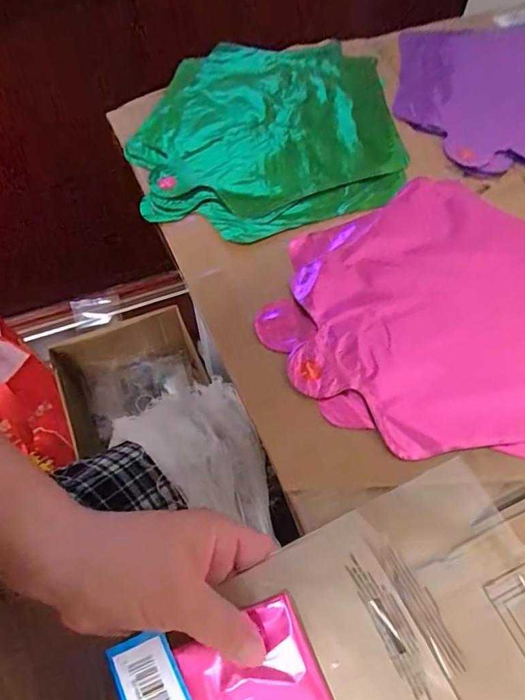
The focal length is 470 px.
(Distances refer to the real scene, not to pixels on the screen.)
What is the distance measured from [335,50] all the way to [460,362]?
0.386m

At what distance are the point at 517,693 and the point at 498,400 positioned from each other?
0.165m

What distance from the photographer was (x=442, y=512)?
0.280m

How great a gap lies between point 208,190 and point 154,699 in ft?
1.179

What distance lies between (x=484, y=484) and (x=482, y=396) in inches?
2.32

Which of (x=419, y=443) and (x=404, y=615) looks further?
(x=419, y=443)

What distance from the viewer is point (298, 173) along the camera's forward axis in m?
0.427

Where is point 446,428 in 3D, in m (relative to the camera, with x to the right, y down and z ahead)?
(0.118, 0.051, 0.302)

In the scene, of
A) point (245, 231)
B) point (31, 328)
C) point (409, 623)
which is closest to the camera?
point (409, 623)

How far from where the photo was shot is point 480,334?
34.3 centimetres

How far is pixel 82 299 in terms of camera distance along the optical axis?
120.7 centimetres

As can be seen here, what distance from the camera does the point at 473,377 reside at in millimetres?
323

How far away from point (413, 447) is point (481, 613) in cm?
9.6

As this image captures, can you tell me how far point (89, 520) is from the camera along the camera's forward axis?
0.228m

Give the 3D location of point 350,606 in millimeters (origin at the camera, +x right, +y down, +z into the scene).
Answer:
(47, 135, 241)

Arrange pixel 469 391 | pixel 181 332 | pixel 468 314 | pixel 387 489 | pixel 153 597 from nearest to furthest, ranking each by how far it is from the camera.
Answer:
pixel 153 597
pixel 387 489
pixel 469 391
pixel 468 314
pixel 181 332

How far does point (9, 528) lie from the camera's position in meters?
0.222

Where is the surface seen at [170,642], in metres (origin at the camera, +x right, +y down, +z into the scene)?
(-0.045, 0.141, 0.219)

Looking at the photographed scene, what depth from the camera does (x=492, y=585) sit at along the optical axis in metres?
0.259

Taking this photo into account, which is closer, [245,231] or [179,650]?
[179,650]

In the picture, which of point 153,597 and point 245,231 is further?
point 245,231

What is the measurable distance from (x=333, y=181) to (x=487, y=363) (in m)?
0.204

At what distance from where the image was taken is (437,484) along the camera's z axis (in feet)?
0.942
